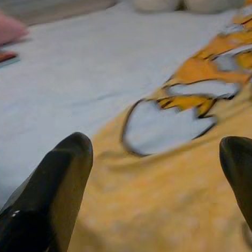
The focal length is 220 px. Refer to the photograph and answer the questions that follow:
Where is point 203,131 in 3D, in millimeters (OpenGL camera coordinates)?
(117, -9, -318)

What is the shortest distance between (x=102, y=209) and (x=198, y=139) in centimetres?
16.2

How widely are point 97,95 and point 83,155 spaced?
0.401 m

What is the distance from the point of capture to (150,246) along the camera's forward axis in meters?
0.220

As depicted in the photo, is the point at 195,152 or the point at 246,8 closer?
the point at 195,152

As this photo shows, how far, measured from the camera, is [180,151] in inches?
11.65

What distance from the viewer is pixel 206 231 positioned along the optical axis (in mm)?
217

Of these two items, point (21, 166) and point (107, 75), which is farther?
point (107, 75)

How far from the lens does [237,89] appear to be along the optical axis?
386 mm

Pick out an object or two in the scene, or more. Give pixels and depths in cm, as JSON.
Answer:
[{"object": "yellow blanket", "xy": [182, 201], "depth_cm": 24.2}]

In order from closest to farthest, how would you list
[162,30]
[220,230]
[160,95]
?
[220,230] → [160,95] → [162,30]

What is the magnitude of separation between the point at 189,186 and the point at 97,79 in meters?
0.377

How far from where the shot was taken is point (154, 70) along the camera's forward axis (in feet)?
1.804

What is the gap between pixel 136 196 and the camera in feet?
0.850

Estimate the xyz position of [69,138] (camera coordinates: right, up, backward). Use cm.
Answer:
(-2.4, -0.5, -9.5)

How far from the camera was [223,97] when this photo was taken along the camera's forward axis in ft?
1.225

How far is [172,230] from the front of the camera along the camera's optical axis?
0.737ft

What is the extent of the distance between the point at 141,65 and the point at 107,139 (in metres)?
0.321
